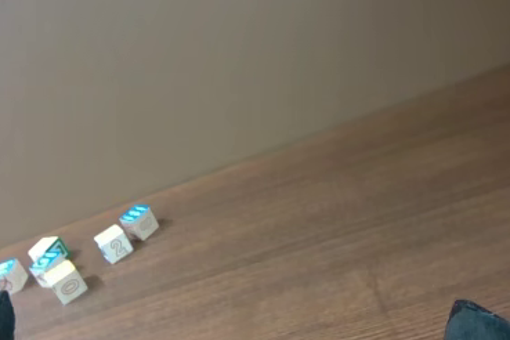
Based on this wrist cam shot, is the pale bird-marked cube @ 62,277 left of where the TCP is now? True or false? true
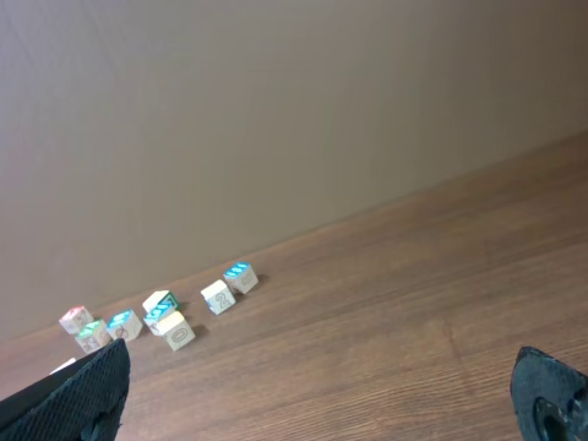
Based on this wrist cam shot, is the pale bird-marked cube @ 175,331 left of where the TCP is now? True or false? true
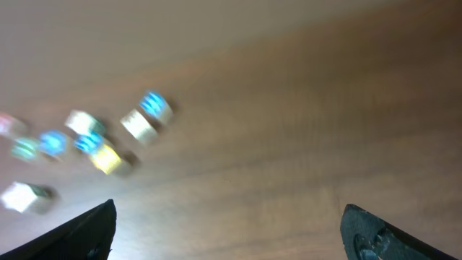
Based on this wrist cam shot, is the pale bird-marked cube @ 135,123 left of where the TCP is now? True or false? true
